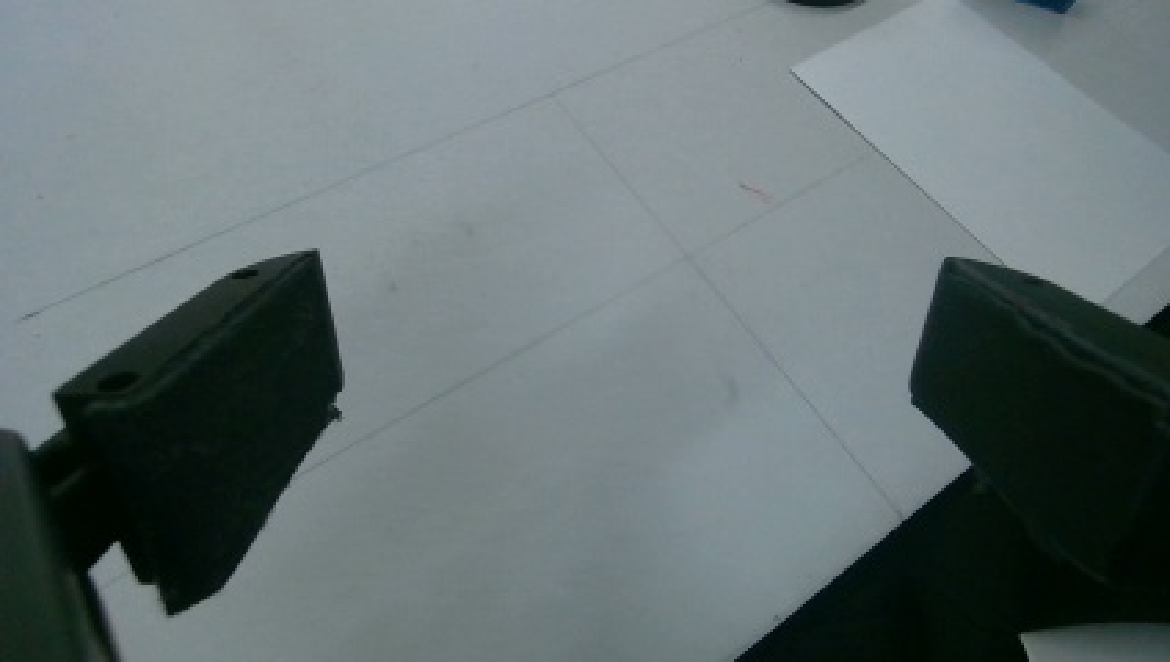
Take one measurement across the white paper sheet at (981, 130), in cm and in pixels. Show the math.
Physical size ≈ 15.0 cm
Edge pixels: (853, 36), (1155, 259)
Size in the image = √((1155 - 853)² + (259 - 36)²) = 375 px
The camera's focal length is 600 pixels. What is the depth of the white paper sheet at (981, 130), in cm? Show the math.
Depth = focal length · physical size / size in the image = 600 · 15.0 / 375 = 24.0 cm
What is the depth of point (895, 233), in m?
0.225
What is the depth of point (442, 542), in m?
0.166
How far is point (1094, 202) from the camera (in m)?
0.237
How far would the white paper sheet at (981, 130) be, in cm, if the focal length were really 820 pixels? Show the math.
Depth = focal length · physical size / size in the image = 820 · 15.0 / 375 = 32.8 cm
